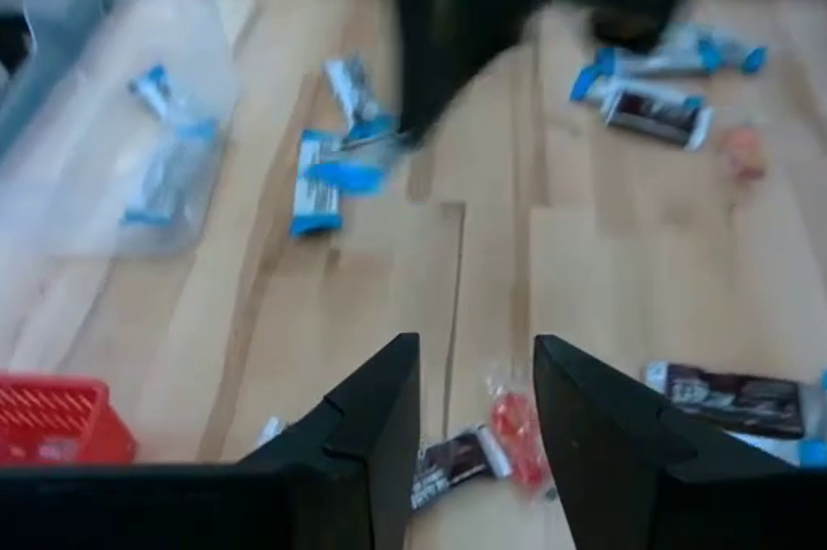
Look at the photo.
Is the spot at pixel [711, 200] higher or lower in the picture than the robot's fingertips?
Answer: higher
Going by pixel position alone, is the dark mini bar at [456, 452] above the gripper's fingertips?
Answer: no
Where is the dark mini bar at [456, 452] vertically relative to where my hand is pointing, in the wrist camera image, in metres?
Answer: down by 0.121
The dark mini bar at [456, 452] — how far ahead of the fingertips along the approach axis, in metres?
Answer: 0.116
